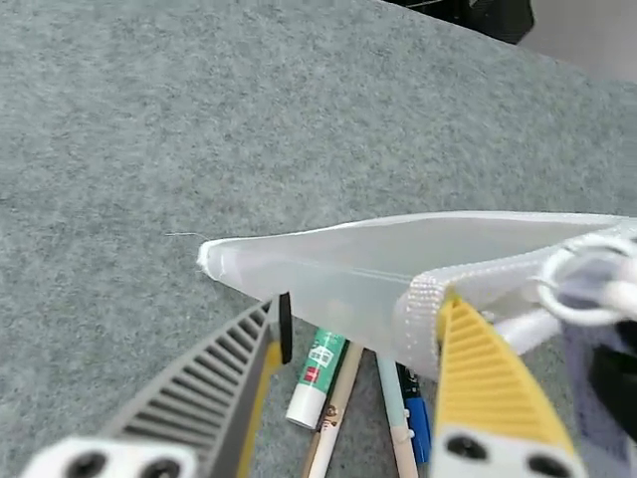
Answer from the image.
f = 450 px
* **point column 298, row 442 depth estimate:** 28 cm
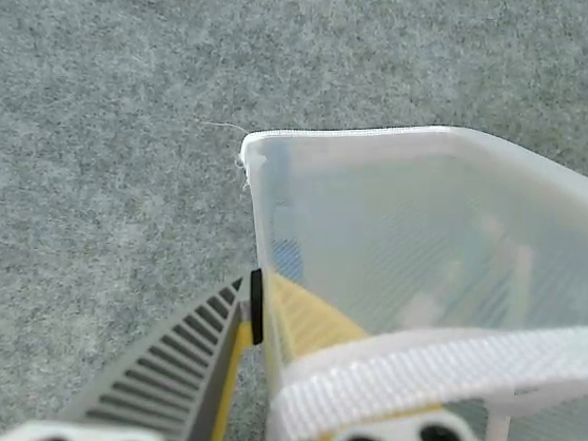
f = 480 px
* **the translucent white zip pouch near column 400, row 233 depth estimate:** 21 cm
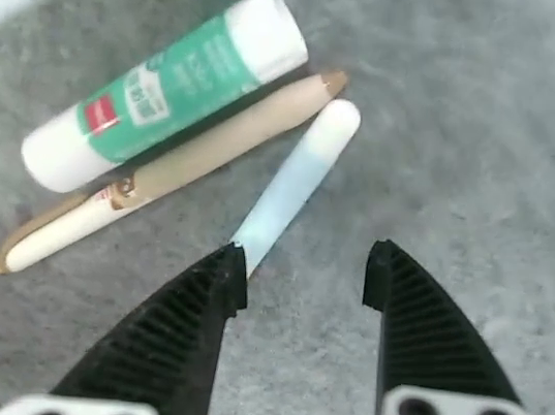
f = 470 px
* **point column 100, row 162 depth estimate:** 13 cm
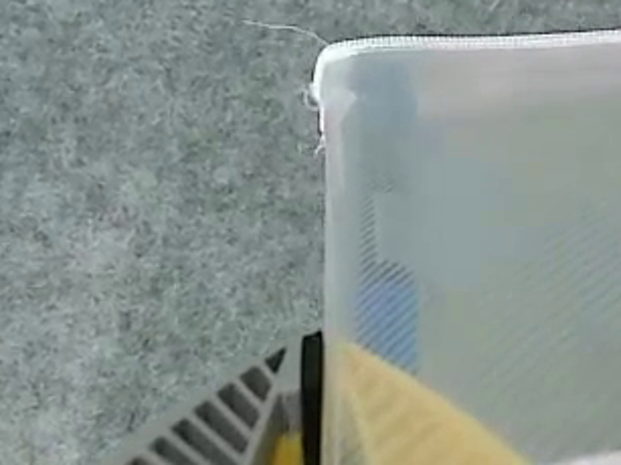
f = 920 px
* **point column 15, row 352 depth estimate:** 27 cm
